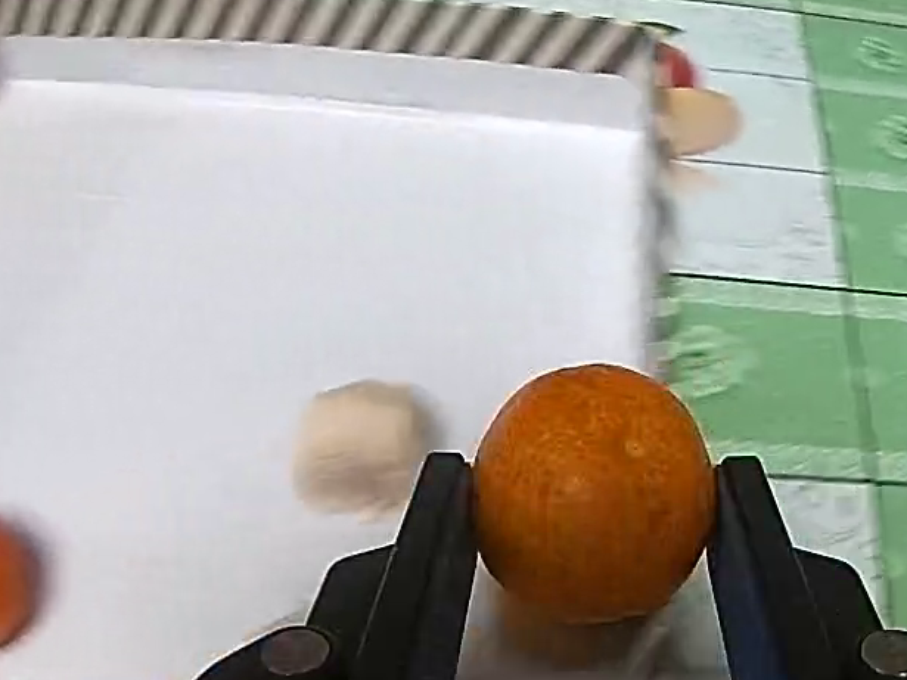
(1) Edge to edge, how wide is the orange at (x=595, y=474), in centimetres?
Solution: about 2.9 cm
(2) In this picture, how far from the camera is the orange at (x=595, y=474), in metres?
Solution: about 0.105 m
